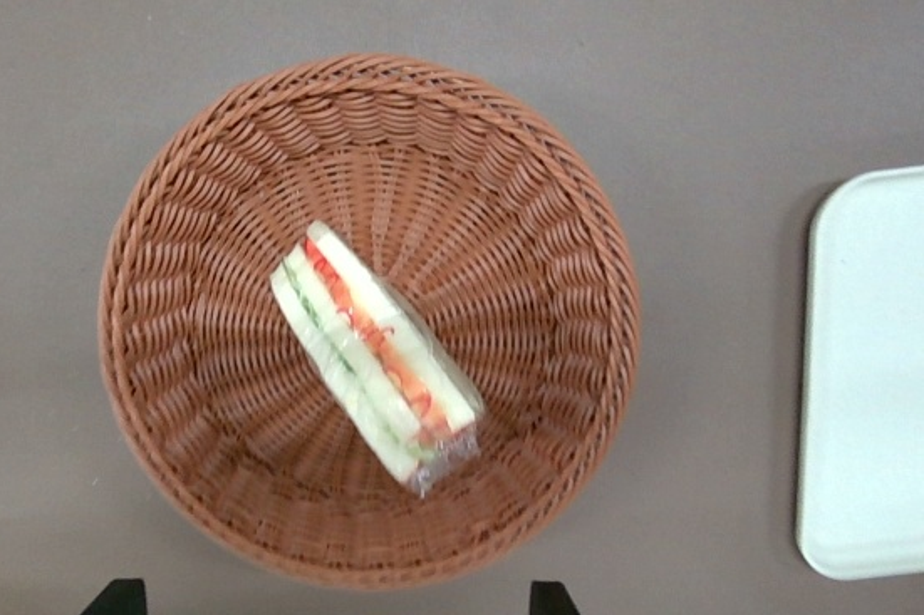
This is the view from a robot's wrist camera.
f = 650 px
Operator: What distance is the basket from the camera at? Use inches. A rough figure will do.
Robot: 14
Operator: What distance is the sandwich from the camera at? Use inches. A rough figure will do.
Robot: 12
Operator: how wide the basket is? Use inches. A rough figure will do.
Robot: 11
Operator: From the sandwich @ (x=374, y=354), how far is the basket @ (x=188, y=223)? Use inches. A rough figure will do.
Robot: 5
